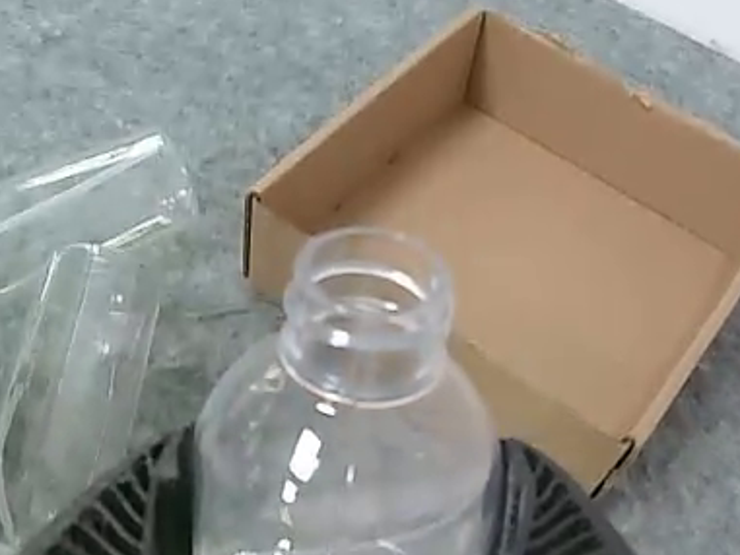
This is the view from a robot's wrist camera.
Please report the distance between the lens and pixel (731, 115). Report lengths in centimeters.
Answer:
46
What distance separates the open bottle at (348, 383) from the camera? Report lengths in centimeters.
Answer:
12
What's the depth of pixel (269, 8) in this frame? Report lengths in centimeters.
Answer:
46
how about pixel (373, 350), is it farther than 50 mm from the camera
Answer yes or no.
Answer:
yes
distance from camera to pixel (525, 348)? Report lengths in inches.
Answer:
14
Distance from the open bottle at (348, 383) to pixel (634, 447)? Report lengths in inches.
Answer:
7
